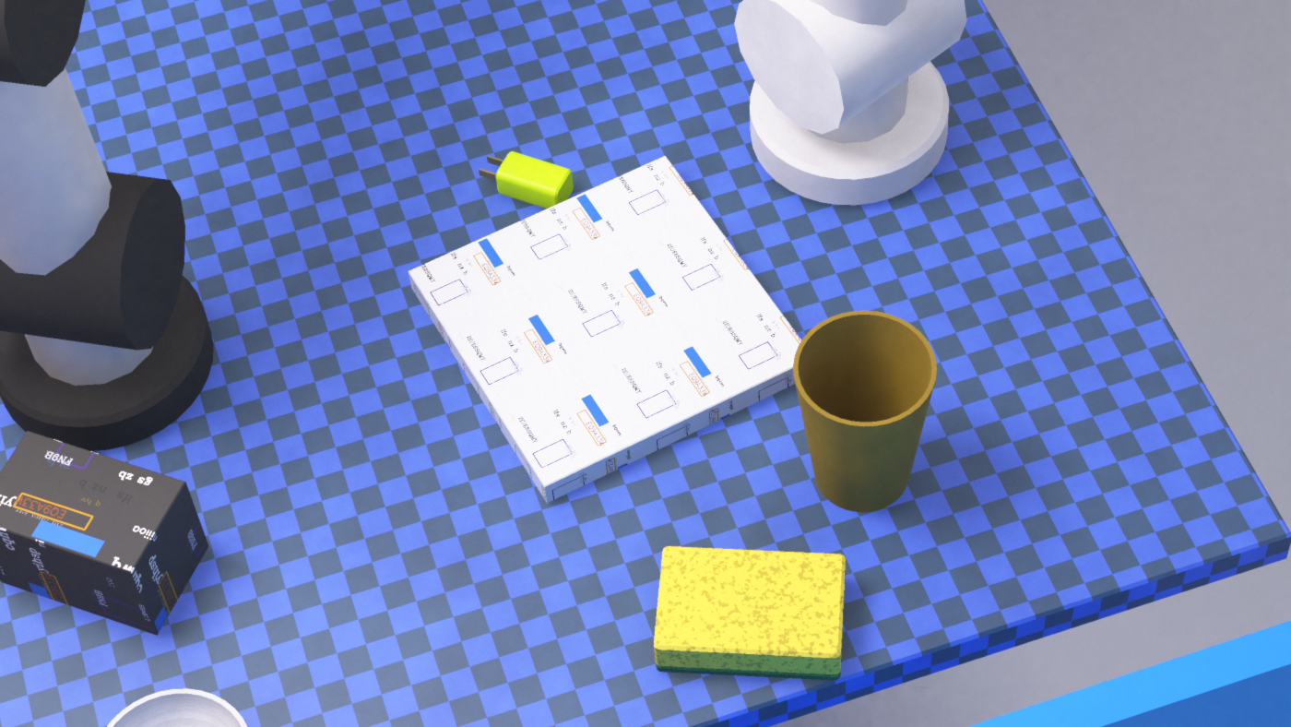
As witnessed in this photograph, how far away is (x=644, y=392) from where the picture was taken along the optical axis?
5.338ft

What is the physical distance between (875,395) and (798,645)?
17.9 cm

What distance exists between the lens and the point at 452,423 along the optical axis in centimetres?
164.5

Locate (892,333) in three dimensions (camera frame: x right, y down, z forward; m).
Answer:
(0.149, -0.018, 1.544)

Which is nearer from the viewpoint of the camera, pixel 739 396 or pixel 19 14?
pixel 19 14

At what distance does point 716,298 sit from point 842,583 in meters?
0.236

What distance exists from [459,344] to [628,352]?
11.0 cm

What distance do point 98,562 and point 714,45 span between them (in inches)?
23.59

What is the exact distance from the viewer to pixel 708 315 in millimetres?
1661

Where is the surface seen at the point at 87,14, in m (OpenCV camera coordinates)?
(-0.411, -0.257, 1.880)

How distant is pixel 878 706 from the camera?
2.402 m

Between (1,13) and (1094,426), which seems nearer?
(1,13)

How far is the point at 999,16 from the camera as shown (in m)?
2.915

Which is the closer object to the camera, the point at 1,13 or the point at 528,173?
the point at 1,13

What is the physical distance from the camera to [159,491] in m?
1.536

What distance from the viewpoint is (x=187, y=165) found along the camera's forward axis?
178.8 cm

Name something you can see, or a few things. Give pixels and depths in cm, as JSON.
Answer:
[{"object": "box", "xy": [97, 532], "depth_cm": 152.1}, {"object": "plug", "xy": [530, 180], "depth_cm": 173.2}]

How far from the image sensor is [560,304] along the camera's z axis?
1672 mm
